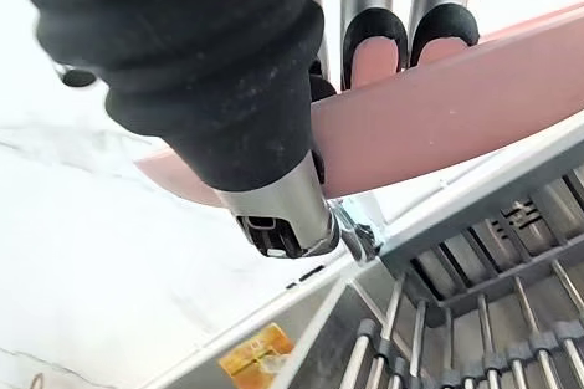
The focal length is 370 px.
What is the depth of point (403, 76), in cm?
8.7
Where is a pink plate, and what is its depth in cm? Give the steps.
Location: (492, 102)
Edge pixels: (489, 36), (527, 136)
Size in the image = sqrt((527 - 489)**2 + (136 - 36)**2) = 107 px
Physical size ~ 2.5 cm
Distance from the camera = focal length * physical size / size in the image = 370 * 2.5 / 107 = 8.6 cm
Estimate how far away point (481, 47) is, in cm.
8.3
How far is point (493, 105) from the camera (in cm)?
8.5
